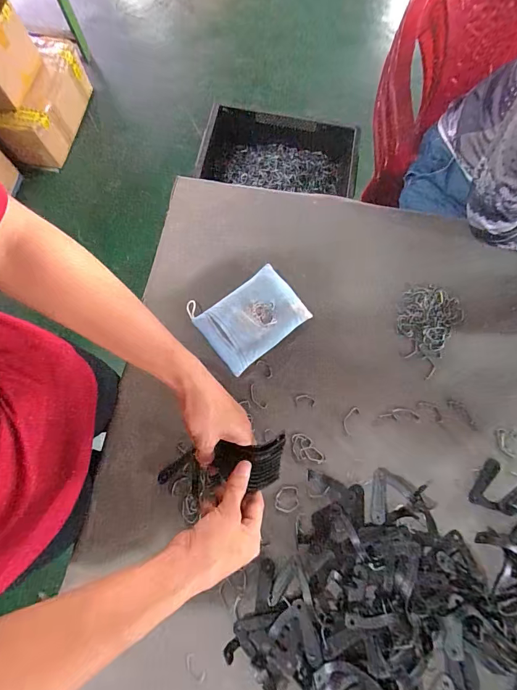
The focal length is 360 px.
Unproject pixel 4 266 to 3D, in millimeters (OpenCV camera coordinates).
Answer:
(-214, -67, 290)

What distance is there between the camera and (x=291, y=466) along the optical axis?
1.897 ft

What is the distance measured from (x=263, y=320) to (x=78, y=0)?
2.19 metres

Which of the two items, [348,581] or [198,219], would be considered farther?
[198,219]

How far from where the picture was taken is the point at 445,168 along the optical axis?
76.6 cm

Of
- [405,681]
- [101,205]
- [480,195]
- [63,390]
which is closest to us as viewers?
[63,390]

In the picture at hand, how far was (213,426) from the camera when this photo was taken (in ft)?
1.20

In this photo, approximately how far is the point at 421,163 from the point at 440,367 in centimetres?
49.6

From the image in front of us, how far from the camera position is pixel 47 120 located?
4.047 feet

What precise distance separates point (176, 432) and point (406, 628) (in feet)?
1.33

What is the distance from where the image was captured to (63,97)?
1302mm

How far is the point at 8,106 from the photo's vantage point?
1.19 metres

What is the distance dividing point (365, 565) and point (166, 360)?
0.42 metres

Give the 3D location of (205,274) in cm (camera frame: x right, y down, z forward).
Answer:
(-9.8, -12.9, 64.2)

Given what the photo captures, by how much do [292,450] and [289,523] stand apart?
0.10 metres

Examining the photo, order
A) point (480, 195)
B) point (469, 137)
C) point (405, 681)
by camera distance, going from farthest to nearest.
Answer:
1. point (469, 137)
2. point (480, 195)
3. point (405, 681)

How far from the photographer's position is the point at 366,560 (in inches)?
21.22

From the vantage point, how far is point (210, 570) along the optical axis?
305 mm

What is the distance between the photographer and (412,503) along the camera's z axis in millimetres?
554

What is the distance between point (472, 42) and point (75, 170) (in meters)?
1.44

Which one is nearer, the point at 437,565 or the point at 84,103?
the point at 437,565

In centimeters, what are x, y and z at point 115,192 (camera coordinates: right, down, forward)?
(-63.9, -68.1, 152.6)
